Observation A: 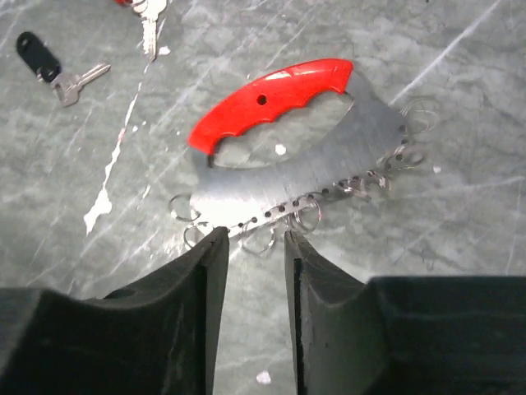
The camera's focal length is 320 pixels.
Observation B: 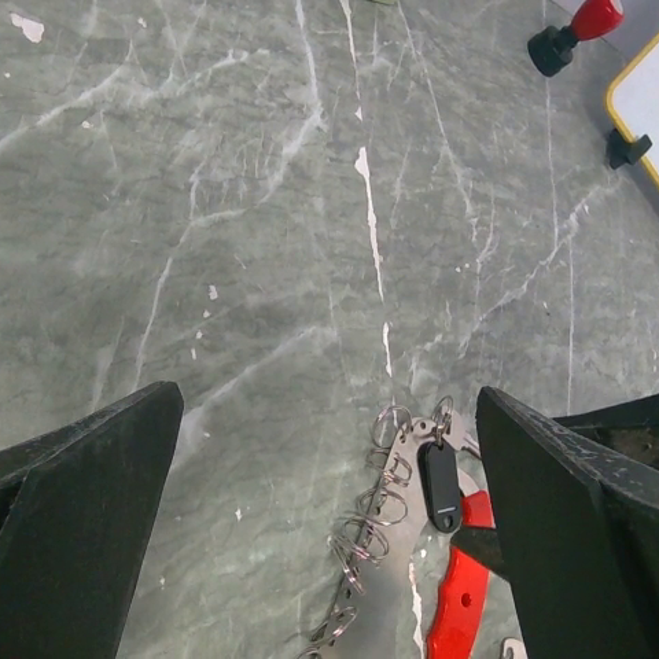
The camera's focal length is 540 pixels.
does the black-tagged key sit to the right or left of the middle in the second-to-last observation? Left.
